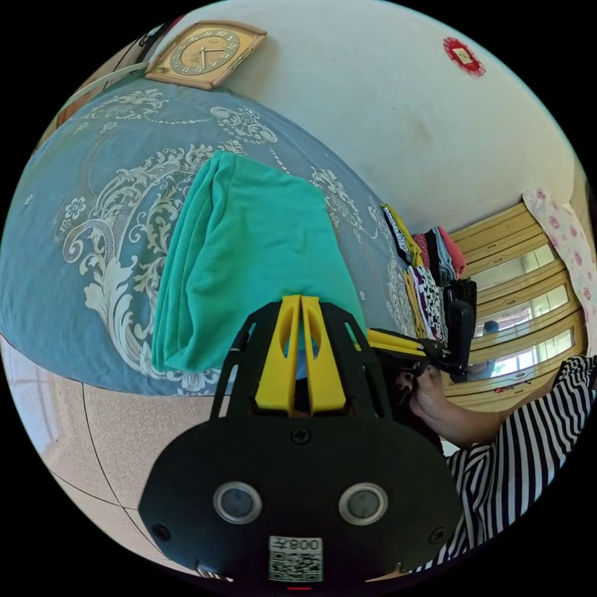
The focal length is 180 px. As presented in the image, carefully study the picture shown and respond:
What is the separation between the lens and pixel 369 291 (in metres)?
0.581

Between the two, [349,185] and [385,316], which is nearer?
[385,316]

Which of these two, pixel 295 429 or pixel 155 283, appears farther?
pixel 155 283

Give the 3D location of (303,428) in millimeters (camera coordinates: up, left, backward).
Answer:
(-42, -1, -49)

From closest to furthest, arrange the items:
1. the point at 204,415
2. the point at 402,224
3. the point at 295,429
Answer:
the point at 295,429, the point at 204,415, the point at 402,224

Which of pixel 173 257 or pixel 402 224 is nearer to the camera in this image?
pixel 173 257

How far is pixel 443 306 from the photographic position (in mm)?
1112

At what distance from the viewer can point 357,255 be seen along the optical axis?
23.81 inches

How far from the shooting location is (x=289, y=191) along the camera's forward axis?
371 mm

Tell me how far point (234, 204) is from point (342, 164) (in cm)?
100.4

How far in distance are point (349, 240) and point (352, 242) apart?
0.059ft

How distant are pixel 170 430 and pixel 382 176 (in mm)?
2044

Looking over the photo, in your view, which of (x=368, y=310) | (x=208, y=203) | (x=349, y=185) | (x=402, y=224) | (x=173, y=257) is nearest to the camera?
(x=173, y=257)

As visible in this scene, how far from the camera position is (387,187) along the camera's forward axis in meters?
1.134

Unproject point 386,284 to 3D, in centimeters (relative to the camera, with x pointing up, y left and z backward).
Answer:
(8.0, -37.4, -71.1)

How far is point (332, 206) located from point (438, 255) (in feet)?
4.104

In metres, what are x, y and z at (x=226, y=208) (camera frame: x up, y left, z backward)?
(0.155, 0.122, -0.246)

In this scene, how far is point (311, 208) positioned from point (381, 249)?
21.97 inches

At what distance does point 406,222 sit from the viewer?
58.95 inches

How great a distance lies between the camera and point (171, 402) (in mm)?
591

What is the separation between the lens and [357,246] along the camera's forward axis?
63.3 cm

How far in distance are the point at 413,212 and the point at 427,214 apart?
0.596 feet

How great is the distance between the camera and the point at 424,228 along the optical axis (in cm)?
156.6
